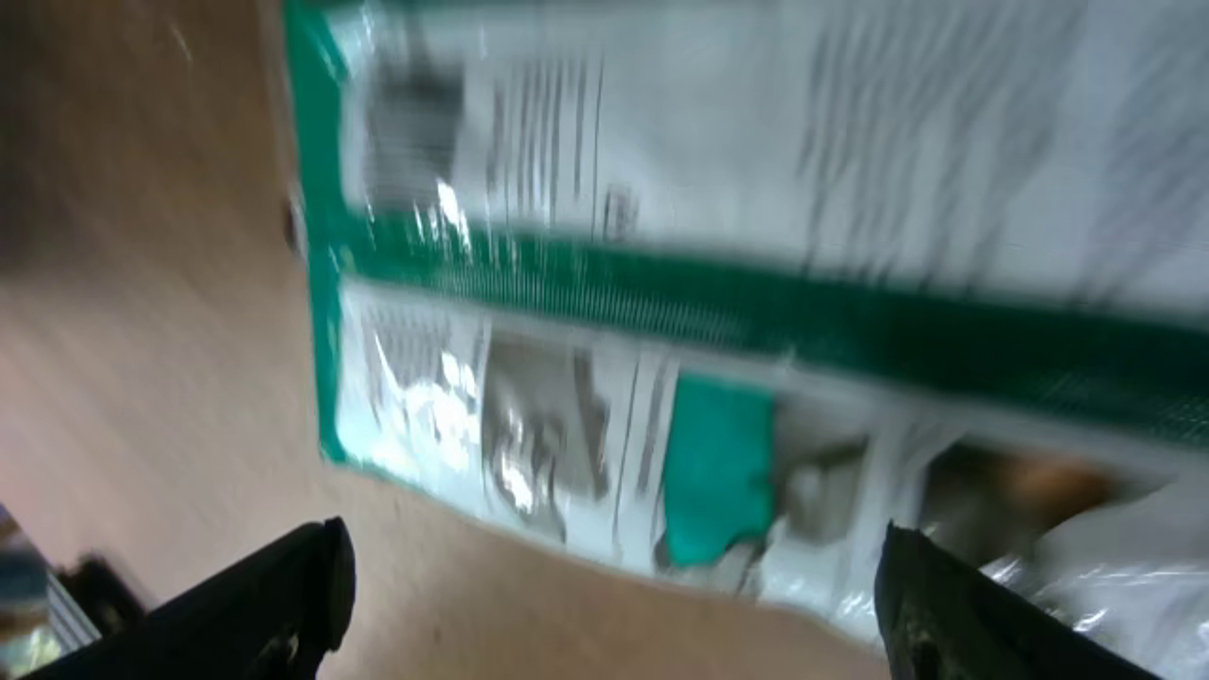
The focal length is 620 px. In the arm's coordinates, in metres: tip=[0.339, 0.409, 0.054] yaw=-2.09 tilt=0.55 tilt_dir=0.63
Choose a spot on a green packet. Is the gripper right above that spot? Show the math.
Green packet: at (1085, 356)
Spot straight below the gripper: (690, 471)
Offset right in the image ≈ 0.062 m
Offset up in the image ≈ 0.032 m
Image right, in the arm's axes = (cos(yaw), sin(yaw)) = (cos(-2.09), sin(-2.09)) = (-0.496, -0.868)
Image up, in the arm's axes = (-sin(yaw), cos(yaw)) = (0.868, -0.496)
Move = offset right · image right + offset up · image up = 0.062 · (-0.496, -0.868) + 0.032 · (0.868, -0.496) = (-0.003, -0.070) m
Goal = tip + move = (0.339, 0.409) + (-0.003, -0.070) = (0.336, 0.339) m
Distance to move = √((-0.003)² + (-0.070)²) = 0.070 m
Lined up (within 0.02 m)? 0.070 ≥ 0.02, so no
